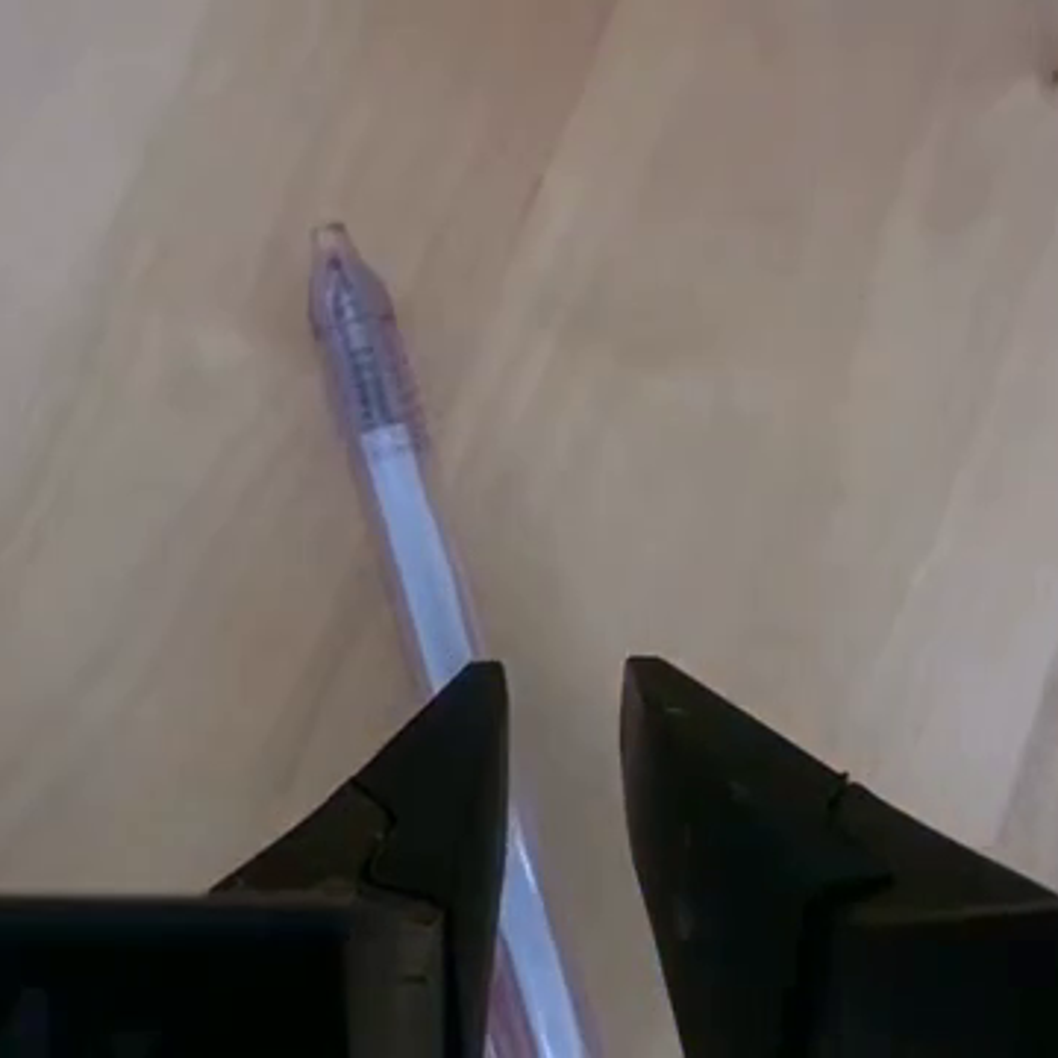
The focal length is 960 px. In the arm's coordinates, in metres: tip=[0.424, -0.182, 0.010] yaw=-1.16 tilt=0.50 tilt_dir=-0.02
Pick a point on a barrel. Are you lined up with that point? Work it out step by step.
Barrel: pixel (459, 633)
Where the gripper would land: (520, 700)
Offset right in the picture ≈ -0.008 m
Offset up in the picture ≈ 0.008 m
Picture right, in the arm's axes = (cos(yaw), sin(yaw)) = (cos(-1.16), sin(-1.16)) = (0.399, -0.917)
Picture up, in the arm's axes = (-sin(yaw), cos(yaw)) = (0.917, 0.399)
Move = offset right × picture right + offset up × picture up = -0.008 × (0.399, -0.917) + 0.008 × (0.917, 0.399) = (0.004, 0.011) m
New position = tip + move = (0.424, -0.182) + (0.004, 0.011) = (0.428, -0.171) m
Length of the move = √(0.004² + 0.011²) = 0.012 m
Lined up (within 0.02 m)? 0.012 < 0.02, so yes
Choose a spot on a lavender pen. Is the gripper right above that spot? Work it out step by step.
Lavender pen: pixel (386, 442)
Where the gripper would land: (520, 700)
Offset right in the picture ≈ -0.017 m
Offset up in the picture ≈ 0.030 m
Picture right, in the arm's axes = (cos(yaw), sin(yaw)) = (cos(-1.16), sin(-1.16)) = (0.399, -0.917)
Picture up, in the arm's axes = (-sin(yaw), cos(yaw)) = (0.917, 0.399)
Move = offset right × picture right + offset up × picture up = -0.017 × (0.399, -0.917) + 0.030 × (0.917, 0.399) = (0.021, 0.028) m
New position = tip + move = (0.424, -0.182) + (0.021, 0.028) = (0.445, -0.154) m
Length of the move = √(0.021² + 0.028²) = 0.035 m
Lined up (within 0.02 m)? 0.035 ≥ 0.02, so no
